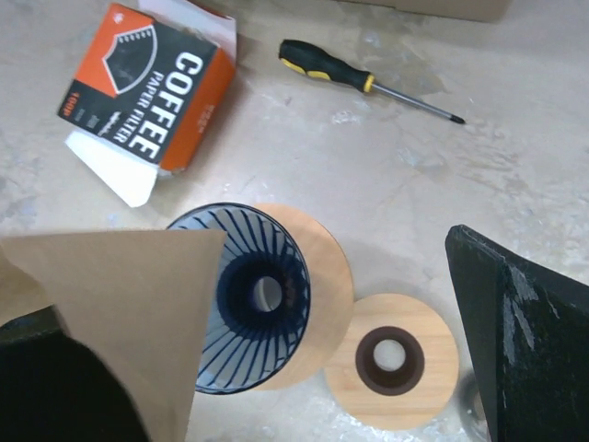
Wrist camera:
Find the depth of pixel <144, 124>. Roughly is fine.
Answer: I'd say 40 cm.
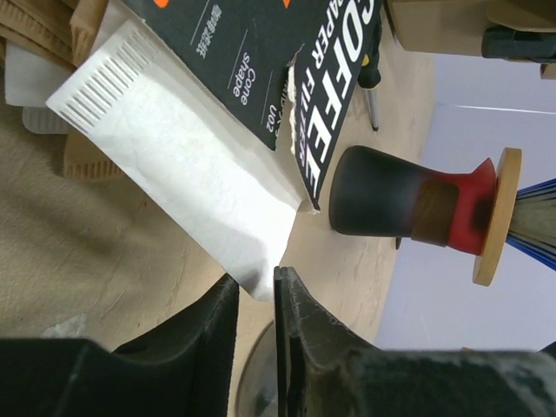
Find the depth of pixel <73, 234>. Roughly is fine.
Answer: I'd say 12 cm.
